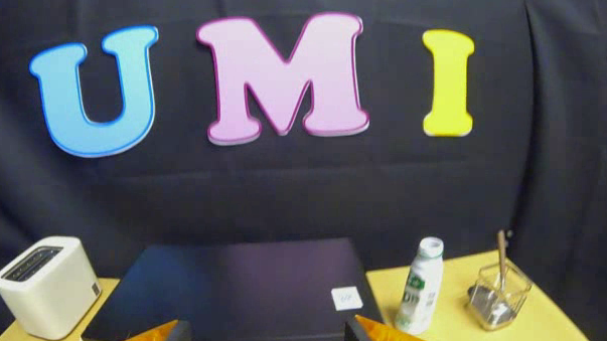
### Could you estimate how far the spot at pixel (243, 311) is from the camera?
~0.32 m

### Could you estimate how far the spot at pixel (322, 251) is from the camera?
~0.44 m

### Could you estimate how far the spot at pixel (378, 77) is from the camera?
~0.78 m

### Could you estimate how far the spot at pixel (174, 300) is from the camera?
~0.33 m

